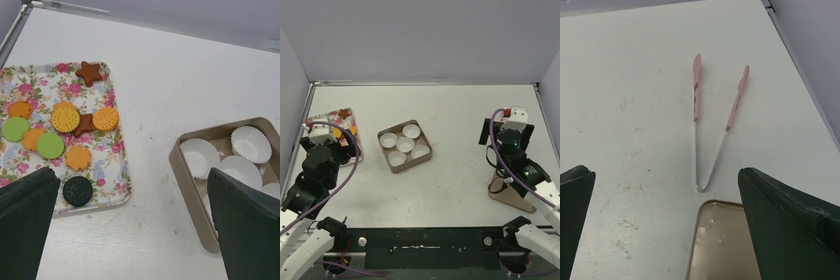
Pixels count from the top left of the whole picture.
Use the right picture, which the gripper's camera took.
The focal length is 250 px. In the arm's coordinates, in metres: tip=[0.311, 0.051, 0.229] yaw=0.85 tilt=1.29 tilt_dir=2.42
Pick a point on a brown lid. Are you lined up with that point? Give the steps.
Brown lid: at (719, 233)
Going straight down, the gripper lands at: (664, 218)
Gap right in the image ≈ 0.077 m
Gap up in the image ≈ -0.020 m
Image right, in the arm's axes = (cos(yaw), sin(yaw)) = (cos(0.85), sin(0.85)) = (0.660, 0.751)
Image up, in the arm's axes = (-sin(yaw), cos(yaw)) = (-0.751, 0.660)
Move = gap right × image right + gap up × image up = 0.077 × (0.660, 0.751) + (-0.020) × (-0.751, 0.660) = (0.066, 0.045) m
Target = tip + move = (0.311, 0.051) + (0.066, 0.045) = (0.377, 0.096) m
Length of the move = √(0.066² + 0.045²) = 0.080 m
Lined up (within 0.02 m)? 0.080 ≥ 0.02, so no
